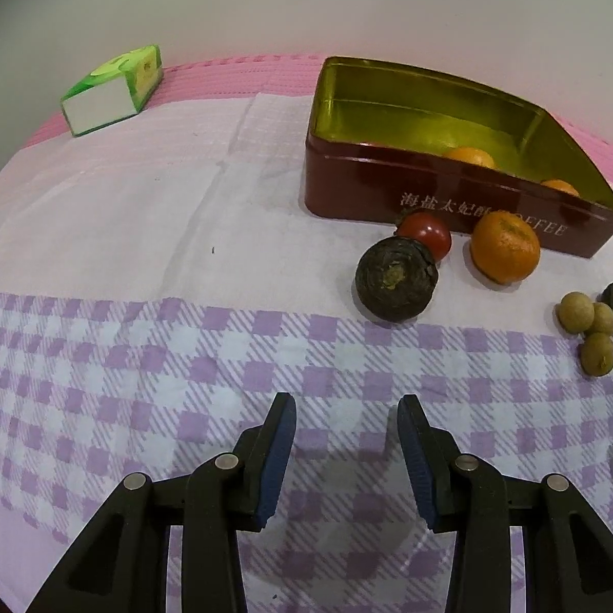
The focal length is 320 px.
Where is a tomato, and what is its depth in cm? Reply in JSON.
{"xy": [421, 225], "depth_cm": 14.9}
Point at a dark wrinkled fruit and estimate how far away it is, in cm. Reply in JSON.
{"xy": [395, 276], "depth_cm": 13.5}
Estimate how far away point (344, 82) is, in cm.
23.6
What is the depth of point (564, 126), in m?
0.326
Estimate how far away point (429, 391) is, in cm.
13.4
